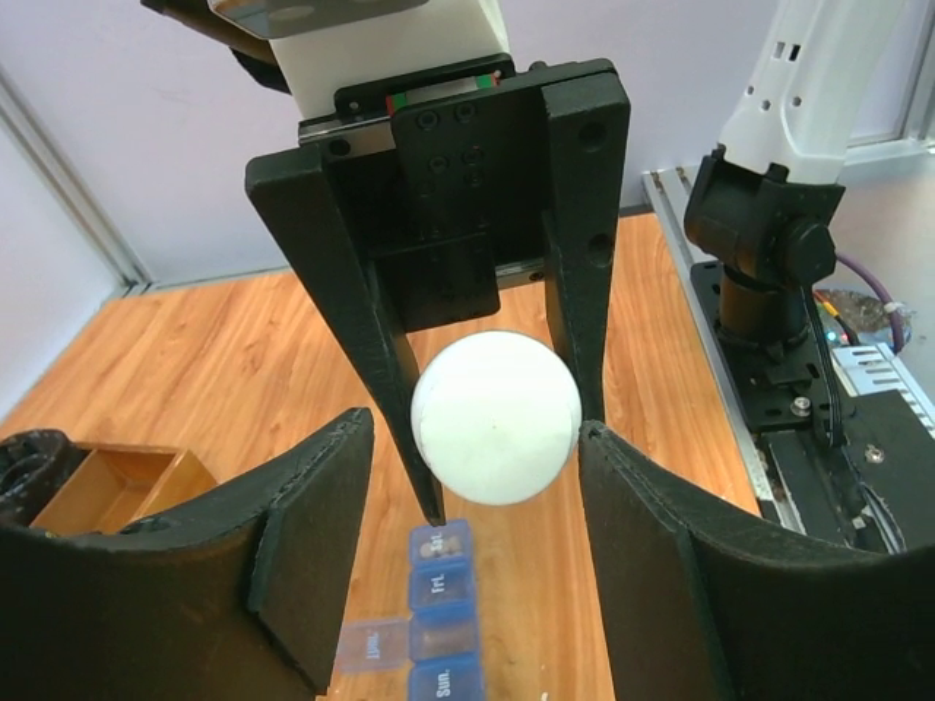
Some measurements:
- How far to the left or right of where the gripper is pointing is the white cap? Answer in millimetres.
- 5 mm to the right.
